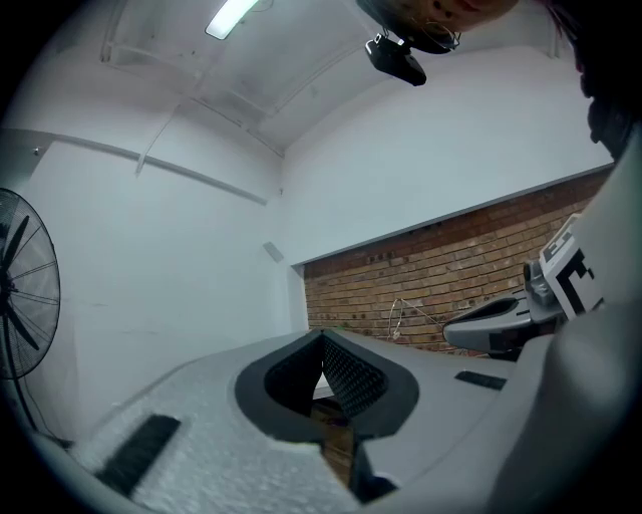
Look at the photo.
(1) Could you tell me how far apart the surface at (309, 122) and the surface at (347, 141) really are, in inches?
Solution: ~33.2 inches
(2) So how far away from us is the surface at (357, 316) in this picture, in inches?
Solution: ~43.1 inches
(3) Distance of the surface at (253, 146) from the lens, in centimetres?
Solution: ~153.6 centimetres
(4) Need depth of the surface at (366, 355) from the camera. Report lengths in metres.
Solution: ~0.066 metres
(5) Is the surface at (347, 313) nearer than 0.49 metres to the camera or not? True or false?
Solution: false
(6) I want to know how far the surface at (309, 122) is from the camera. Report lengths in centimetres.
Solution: ~158.8 centimetres
